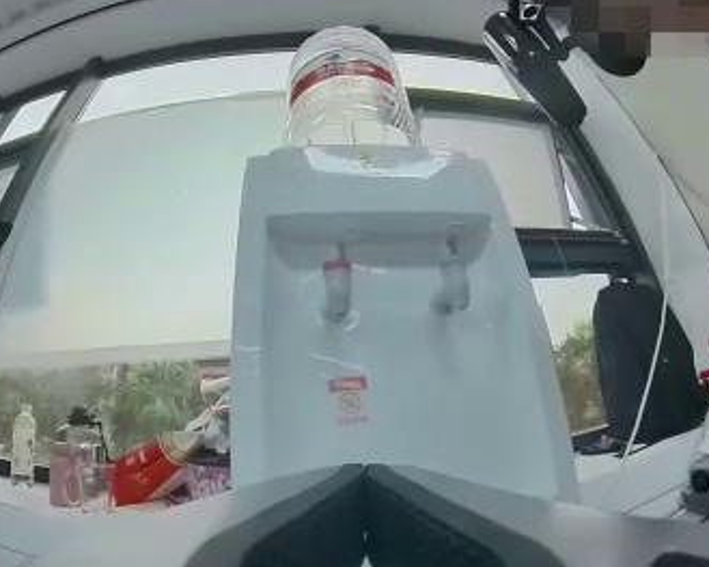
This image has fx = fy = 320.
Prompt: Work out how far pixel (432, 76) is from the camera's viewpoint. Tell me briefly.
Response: Pixel (432, 76) sits about 160 cm away.

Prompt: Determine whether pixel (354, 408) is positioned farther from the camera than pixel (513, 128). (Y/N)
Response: N

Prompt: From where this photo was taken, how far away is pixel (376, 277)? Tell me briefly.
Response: It's roughly 34 cm from the lens.

